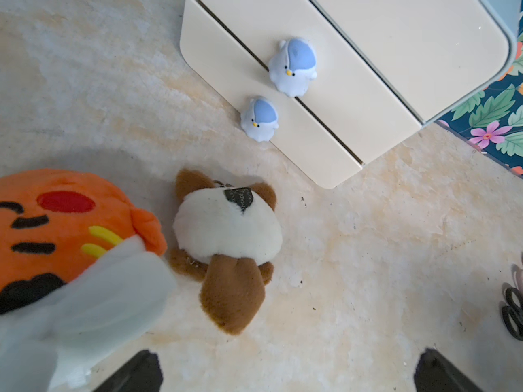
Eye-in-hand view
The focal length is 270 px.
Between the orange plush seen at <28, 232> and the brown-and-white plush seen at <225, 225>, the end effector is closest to the brown-and-white plush.
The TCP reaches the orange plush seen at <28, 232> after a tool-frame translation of 10.9 cm left, 3.0 cm up and 3.3 cm forward.
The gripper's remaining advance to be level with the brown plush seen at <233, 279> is 6.7 cm.
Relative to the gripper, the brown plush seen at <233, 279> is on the left.
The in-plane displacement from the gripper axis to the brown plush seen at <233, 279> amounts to 3.6 cm left and 2.2 cm down.
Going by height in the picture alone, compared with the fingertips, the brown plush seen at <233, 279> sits higher.
